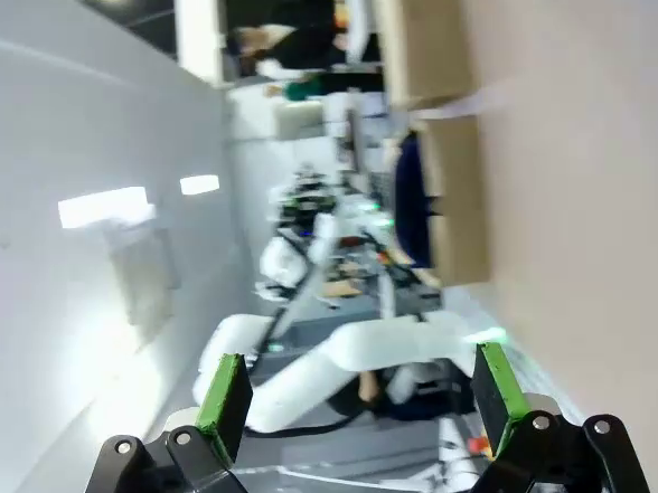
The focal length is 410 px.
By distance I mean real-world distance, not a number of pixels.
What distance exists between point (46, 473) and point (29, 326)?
0.74m

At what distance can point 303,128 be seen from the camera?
217.27 inches

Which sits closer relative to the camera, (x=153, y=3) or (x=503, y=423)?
(x=503, y=423)

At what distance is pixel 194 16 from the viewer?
4.87 meters

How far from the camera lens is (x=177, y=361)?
10.566 ft

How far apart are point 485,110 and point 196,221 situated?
13.235ft

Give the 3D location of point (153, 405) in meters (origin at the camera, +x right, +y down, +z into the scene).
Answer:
(-1.302, 1.169, 2.668)

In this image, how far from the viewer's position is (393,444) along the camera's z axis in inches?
153.31

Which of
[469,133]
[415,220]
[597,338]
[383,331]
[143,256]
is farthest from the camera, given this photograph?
[143,256]

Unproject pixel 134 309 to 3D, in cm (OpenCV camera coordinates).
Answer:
(-140.1, 44.6, 268.8)

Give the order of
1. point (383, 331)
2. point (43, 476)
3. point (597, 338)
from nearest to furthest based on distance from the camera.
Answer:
point (597, 338), point (383, 331), point (43, 476)

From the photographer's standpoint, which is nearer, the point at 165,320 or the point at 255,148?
the point at 165,320

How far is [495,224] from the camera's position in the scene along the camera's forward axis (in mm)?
534

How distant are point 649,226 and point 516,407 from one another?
0.22 meters

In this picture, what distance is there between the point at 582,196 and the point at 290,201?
0.80m

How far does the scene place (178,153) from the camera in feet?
12.74

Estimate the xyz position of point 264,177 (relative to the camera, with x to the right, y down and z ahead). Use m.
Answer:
(-0.901, -0.971, 5.600)

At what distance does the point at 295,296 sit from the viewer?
3.535ft

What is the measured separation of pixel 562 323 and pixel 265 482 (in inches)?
154.74

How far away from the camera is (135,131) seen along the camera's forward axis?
3013 mm

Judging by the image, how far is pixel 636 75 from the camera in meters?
0.21

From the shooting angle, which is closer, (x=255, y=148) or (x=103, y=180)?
(x=103, y=180)

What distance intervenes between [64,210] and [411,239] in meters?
2.18
